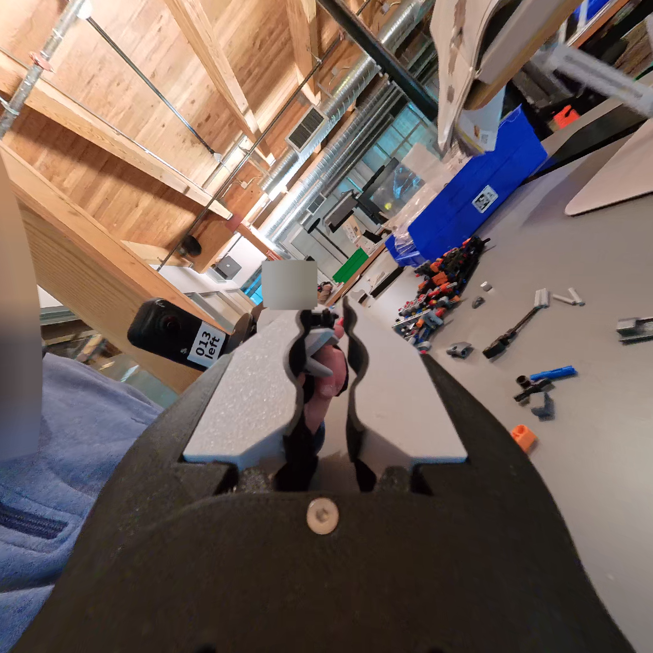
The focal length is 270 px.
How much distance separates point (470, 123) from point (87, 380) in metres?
0.62

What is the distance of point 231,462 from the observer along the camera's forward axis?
62 millimetres

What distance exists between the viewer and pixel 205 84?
10.446 feet

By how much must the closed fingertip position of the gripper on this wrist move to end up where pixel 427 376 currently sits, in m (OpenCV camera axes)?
(0.031, 0.030, -0.068)

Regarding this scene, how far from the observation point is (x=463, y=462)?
63mm

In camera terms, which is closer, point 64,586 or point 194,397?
point 64,586

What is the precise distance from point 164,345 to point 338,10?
1.24m

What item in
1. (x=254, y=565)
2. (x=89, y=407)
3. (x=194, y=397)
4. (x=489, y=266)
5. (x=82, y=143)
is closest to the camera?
(x=254, y=565)

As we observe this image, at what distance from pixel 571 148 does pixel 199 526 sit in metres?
0.65

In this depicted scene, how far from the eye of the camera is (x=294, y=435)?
7.1 centimetres

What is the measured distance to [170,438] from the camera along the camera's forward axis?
2.61 inches

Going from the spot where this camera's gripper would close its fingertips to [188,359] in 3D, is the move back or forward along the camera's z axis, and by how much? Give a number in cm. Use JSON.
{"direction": "forward", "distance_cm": 9.7}

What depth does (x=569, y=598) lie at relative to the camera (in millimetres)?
44

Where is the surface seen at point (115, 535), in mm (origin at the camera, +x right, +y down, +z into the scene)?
(-38, 38, 50)

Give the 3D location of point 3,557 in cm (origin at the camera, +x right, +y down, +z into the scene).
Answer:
(-20.2, 14.4, 17.1)

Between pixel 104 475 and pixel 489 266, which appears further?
pixel 489 266

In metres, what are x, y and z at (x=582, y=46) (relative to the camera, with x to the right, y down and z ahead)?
(1.319, -1.440, 1.410)

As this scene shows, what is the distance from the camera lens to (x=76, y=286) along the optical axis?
71.2 centimetres

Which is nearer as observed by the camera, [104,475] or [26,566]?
[26,566]

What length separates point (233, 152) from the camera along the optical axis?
14.626ft

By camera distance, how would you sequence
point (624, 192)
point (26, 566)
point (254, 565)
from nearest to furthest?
point (254, 565) → point (26, 566) → point (624, 192)

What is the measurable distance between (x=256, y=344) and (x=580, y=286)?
25.6 cm

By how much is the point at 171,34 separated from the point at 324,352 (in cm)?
379.0

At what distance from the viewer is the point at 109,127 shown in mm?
2611

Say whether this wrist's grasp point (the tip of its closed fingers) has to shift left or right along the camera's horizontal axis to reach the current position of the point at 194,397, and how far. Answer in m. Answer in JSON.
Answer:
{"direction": "left", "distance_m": 0.038}

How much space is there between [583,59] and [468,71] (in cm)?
9.6

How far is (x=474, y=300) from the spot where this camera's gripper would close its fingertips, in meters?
0.25
